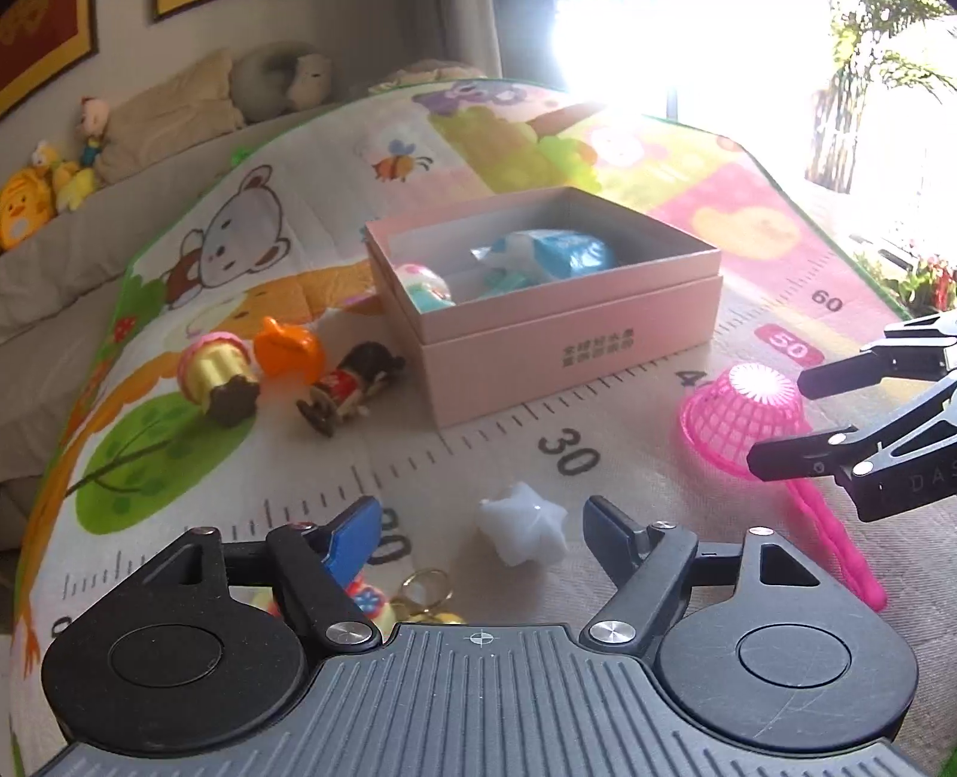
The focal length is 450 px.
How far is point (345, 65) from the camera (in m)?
1.062
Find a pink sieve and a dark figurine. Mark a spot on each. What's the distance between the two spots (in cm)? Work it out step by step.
Pink sieve: pixel (752, 403), depth ≈ 18.5 cm
Dark figurine: pixel (366, 368), depth ≈ 25.6 cm
Gap in the image plane ≈ 19.7 cm
Depth gap = 25.6 - 18.5 = 7.1 cm
Distance = sqrt(gap in the image plane^2 + depth gap^2) = sqrt(19.7^2 + 7.1^2) = 20.9 cm
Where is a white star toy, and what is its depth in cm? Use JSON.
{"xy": [523, 524], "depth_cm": 15.7}
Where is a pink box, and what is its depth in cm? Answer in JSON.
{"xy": [493, 354], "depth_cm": 22.3}
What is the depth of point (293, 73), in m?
0.981
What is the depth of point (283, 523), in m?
0.198
